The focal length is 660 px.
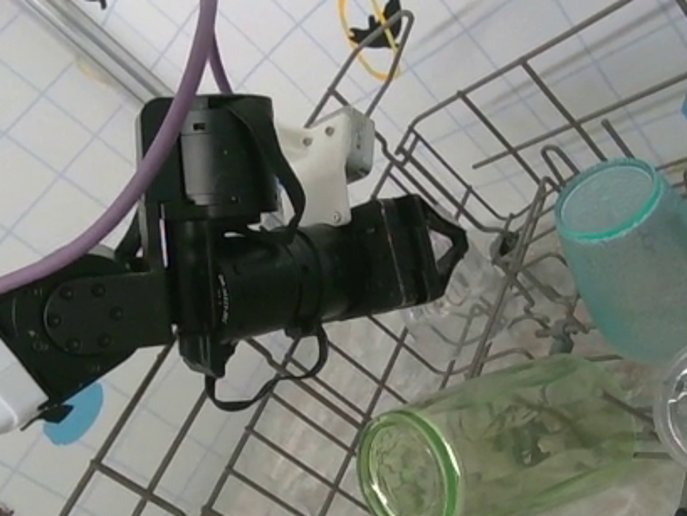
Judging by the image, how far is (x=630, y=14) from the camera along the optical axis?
498mm

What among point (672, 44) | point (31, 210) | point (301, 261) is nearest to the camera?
point (301, 261)

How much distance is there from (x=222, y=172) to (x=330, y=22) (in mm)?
378

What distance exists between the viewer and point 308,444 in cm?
69.2

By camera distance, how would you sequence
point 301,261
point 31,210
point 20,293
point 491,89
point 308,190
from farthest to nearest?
1. point 31,210
2. point 491,89
3. point 308,190
4. point 301,261
5. point 20,293

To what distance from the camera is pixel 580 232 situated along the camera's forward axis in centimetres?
33.0

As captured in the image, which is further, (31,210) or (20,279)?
(31,210)

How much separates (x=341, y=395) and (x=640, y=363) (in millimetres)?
352

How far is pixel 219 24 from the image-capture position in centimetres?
71.6

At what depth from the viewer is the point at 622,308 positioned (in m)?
0.346

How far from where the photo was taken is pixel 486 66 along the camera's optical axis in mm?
597

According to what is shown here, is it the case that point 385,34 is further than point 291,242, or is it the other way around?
point 385,34

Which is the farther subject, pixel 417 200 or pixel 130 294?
pixel 417 200

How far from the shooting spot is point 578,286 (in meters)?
0.359

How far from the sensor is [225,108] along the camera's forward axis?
0.318 metres

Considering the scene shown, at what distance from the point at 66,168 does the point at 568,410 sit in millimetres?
671

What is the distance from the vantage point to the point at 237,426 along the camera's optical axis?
0.850m

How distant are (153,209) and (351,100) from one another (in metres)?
0.430

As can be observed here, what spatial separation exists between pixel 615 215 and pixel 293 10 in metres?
0.435

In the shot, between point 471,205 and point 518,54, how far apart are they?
8.26 inches

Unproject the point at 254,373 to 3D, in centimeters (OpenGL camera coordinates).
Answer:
(-12.0, -15.7, -87.8)

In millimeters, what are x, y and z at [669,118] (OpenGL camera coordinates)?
(265, 113, -548)

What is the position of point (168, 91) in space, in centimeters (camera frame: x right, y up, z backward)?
(-22.4, 21.2, -85.1)
